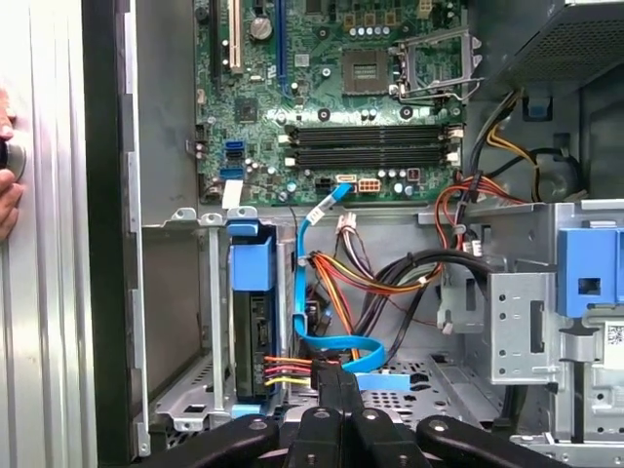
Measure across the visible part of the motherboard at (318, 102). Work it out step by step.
Real span ≈ 24.2 cm
Opposite edges: (197, 102), (461, 102)
Span in the image = 461 − 197 = 264 px
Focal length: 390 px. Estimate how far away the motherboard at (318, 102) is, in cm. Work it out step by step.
Distance from the camera = focal length × real span ÷ span in the image = 390 × 24.2 ÷ 264 = 35.8 cm
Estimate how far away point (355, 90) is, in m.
0.351
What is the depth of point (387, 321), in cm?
37.0
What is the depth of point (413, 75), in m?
0.341
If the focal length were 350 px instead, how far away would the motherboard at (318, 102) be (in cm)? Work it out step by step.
Distance from the camera = focal length × real span ÷ span in the image = 350 × 24.2 ÷ 264 = 32.1 cm
